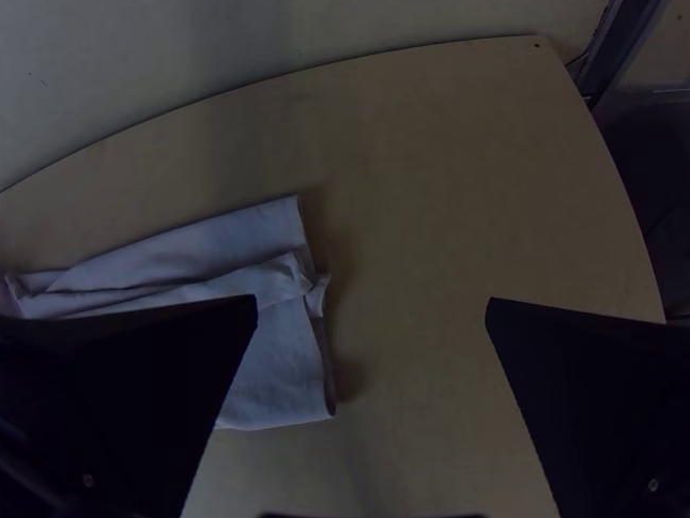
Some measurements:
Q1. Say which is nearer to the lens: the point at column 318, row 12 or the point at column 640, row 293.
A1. The point at column 640, row 293.

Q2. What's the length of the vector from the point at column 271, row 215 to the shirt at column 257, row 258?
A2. Approx. 4.1cm.

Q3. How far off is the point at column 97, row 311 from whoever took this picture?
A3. Approx. 33.0cm.

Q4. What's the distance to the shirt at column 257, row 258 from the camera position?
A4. Approx. 32.8cm.

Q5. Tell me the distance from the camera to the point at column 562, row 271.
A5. Approx. 28.9cm.

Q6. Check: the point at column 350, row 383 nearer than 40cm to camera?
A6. Yes.

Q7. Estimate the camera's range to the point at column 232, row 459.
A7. Approx. 29.6cm.

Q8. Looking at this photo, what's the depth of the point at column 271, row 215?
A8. Approx. 33.2cm.

